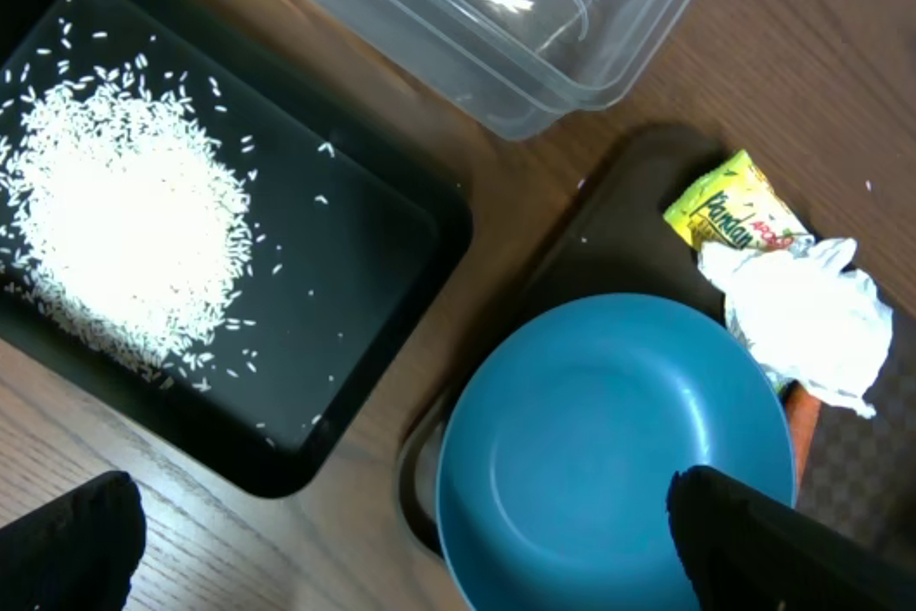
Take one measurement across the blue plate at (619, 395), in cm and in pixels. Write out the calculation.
Physical size: about 19.4 cm
Edge pixels: (442, 452), (792, 452)
Size in the image = 792 - 442 = 350 px
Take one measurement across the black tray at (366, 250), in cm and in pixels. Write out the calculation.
Physical size: about 20.6 cm
Edge pixels: (39, 360), (250, 44)
Size in the image = sqrt((250 - 39)^2 + (360 - 44)^2) = 380 px
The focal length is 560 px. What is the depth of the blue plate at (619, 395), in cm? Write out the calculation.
Depth = focal length * physical size / size in the image = 560 * 19.4 / 350 = 31.0 cm
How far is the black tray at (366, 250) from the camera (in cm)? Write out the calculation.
Depth = focal length * physical size / size in the image = 560 * 20.6 / 380 = 30.4 cm
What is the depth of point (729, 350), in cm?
30.9
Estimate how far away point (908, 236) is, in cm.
38.3
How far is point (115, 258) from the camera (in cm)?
30.4
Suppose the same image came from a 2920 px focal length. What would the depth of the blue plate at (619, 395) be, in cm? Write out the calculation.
Depth = focal length * physical size / size in the image = 2920 * 19.4 / 350 = 161.9 cm
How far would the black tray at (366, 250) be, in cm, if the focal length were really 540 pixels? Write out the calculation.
Depth = focal length * physical size / size in the image = 540 * 20.6 / 380 = 29.3 cm
